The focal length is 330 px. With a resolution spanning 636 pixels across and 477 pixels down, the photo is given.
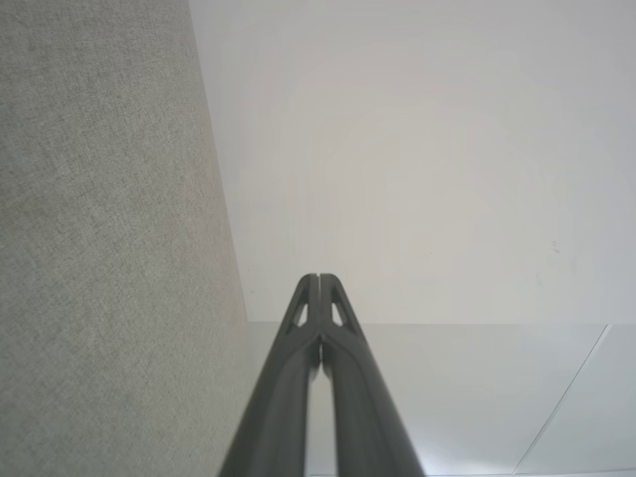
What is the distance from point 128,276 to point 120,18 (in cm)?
16.8

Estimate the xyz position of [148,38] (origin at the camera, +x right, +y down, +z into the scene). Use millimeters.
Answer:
(-127, -150, 236)

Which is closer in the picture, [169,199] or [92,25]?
[92,25]

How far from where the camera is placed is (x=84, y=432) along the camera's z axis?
0.570 feet

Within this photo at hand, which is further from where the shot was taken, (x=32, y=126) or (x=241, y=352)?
(x=241, y=352)

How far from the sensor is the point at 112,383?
19.5 cm

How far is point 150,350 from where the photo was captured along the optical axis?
0.232 meters

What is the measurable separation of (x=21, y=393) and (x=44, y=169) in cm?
10.1

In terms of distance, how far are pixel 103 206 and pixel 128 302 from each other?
0.064 metres

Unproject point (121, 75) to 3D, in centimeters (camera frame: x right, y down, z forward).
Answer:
(-12.6, -10.4, 20.3)

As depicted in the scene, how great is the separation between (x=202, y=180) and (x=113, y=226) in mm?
145

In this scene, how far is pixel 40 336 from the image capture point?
0.150 m

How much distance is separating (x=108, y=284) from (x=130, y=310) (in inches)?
1.06

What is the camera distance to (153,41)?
0.800 ft

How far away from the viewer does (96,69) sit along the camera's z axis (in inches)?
7.14

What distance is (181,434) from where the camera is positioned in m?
0.269

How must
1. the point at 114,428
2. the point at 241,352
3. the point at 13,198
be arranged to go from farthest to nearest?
the point at 241,352
the point at 114,428
the point at 13,198

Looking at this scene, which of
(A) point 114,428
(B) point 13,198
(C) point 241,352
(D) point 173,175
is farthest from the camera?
(C) point 241,352

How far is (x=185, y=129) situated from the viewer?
0.297m

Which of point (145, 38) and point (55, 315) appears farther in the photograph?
point (145, 38)

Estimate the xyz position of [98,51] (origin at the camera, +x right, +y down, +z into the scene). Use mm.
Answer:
(-128, -109, 183)

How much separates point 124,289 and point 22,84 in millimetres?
122

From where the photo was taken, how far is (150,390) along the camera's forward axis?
0.230 metres
